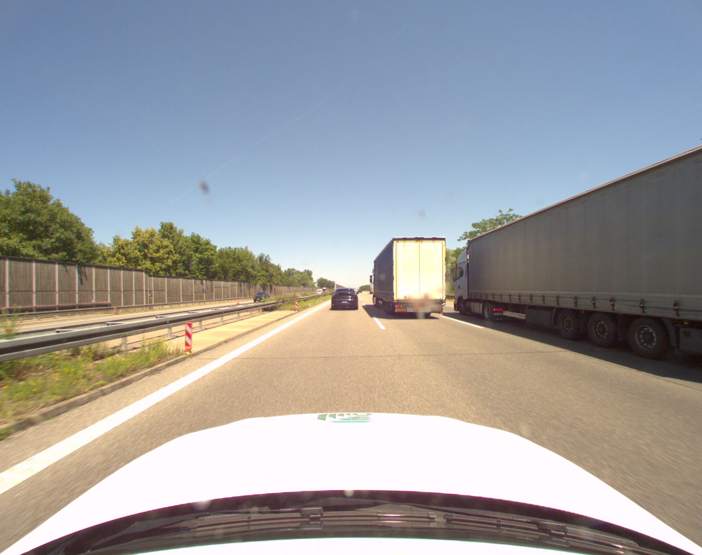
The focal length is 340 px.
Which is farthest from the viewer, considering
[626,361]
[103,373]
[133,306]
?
[133,306]

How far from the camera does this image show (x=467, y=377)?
5646 millimetres

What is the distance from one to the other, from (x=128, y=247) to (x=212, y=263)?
15.1m

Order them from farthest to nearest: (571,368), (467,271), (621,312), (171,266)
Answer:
(171,266) → (467,271) → (621,312) → (571,368)

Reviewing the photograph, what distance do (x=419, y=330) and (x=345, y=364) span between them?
6.06m

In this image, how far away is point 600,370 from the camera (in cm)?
613

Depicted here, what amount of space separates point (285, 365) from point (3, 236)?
106 feet

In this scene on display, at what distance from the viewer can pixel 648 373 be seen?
587 cm

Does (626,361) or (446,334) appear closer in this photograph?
(626,361)

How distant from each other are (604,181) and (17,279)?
34669mm

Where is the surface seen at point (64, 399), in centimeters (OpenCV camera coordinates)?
(-371, 156, 418)

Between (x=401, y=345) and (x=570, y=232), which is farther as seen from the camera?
(x=570, y=232)

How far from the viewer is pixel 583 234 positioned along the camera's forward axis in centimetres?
924

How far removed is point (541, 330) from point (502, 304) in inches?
97.3

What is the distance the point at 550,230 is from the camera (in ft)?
35.4

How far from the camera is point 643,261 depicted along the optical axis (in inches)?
292

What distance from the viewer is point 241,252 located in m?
76.4

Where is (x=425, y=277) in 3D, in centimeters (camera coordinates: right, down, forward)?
(336, 3, 1551)

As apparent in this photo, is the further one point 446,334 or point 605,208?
point 446,334

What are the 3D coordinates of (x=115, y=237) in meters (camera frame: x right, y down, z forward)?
(-30.65, -5.06, 42.79)

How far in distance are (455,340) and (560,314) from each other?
3396mm

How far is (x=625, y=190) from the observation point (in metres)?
7.89

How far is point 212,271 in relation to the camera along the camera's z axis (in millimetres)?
60431
